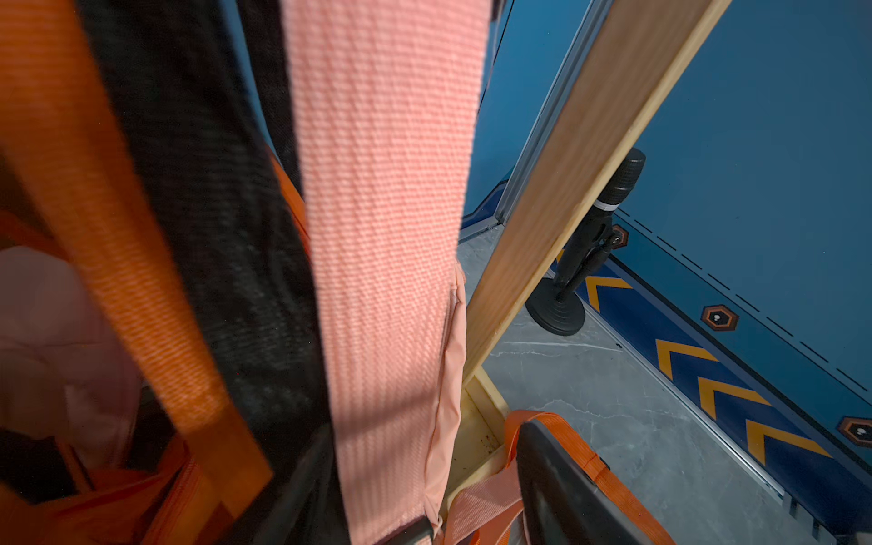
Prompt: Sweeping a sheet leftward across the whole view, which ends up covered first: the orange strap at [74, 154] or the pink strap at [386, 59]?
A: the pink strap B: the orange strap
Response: A

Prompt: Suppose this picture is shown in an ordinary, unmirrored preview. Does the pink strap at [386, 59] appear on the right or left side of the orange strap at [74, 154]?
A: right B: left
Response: A

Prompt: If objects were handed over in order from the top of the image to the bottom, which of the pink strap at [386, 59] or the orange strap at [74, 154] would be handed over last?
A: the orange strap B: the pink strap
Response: A

